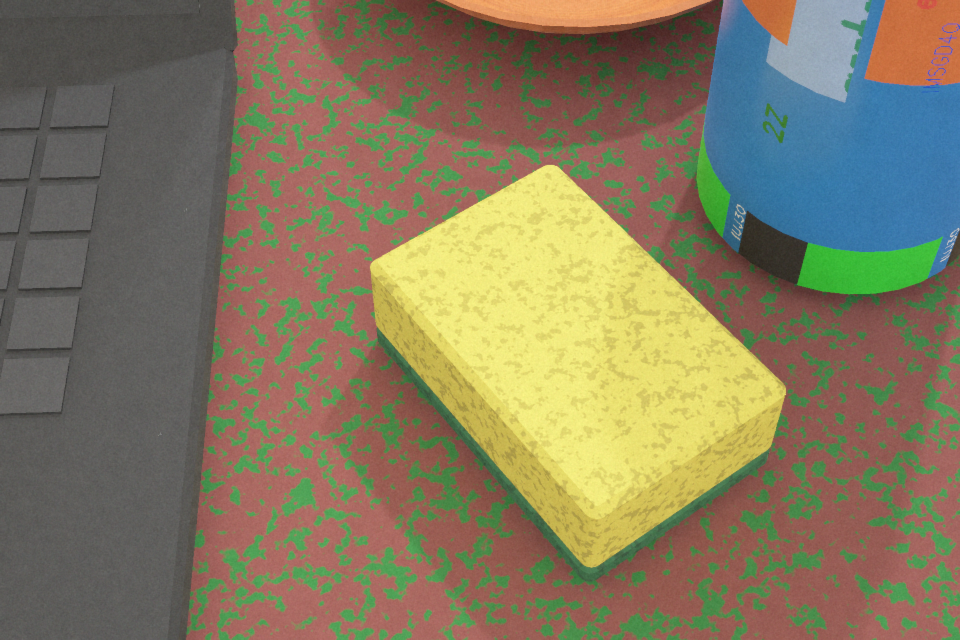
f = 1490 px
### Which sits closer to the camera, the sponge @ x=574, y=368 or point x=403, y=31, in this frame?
sponge @ x=574, y=368

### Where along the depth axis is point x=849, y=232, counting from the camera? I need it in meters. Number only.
0.367

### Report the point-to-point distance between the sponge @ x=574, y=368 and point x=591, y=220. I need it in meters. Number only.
0.045

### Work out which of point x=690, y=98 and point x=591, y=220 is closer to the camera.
point x=591, y=220

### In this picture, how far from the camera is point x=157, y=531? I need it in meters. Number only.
0.339

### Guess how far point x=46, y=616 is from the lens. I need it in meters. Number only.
0.326

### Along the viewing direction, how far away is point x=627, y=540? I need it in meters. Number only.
0.338

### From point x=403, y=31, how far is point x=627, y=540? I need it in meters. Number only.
0.190

